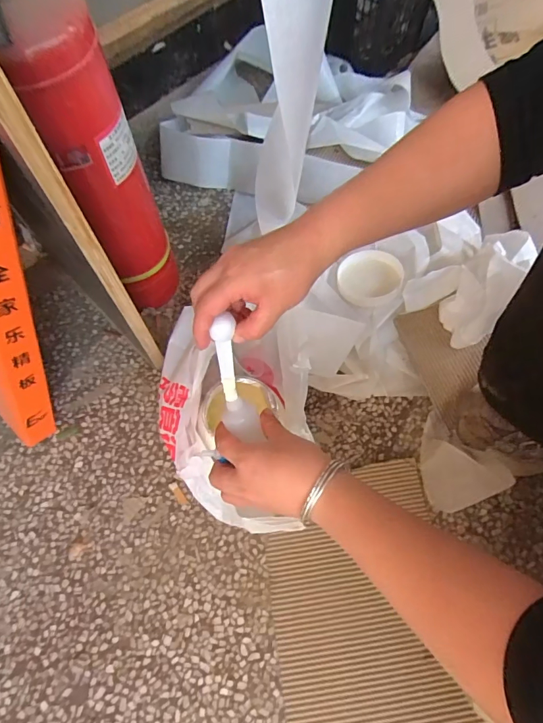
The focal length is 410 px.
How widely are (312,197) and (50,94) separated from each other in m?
0.485

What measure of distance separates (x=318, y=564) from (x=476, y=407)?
297 mm

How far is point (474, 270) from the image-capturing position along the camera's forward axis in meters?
0.610

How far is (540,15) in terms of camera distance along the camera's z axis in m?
0.950

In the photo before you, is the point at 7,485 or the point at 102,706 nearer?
the point at 102,706

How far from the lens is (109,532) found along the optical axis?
21.25 inches

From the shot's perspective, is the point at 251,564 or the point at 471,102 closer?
the point at 471,102

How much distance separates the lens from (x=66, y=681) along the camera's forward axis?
472 mm

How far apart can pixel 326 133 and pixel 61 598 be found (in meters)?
0.831

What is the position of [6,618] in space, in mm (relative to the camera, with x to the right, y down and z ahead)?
(-335, 325, 500)

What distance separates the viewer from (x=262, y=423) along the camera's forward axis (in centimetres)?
40.9

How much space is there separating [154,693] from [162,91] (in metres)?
1.037

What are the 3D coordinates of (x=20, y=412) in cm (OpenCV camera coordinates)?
(-33.0, 6.9, 53.0)

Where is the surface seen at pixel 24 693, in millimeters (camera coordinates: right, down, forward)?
(-292, 393, 467)

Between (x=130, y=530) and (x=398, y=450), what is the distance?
15.14 inches

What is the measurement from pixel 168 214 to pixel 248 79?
40.0 centimetres

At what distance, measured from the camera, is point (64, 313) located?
67.8 centimetres

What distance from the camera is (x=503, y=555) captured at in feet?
1.730

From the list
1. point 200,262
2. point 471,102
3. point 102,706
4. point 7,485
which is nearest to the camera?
point 471,102

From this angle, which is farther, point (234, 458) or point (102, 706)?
point (102, 706)

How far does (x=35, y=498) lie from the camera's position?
0.558 metres

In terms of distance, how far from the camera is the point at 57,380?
2.068 ft

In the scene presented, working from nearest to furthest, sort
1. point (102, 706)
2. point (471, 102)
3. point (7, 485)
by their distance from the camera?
point (471, 102) < point (102, 706) < point (7, 485)
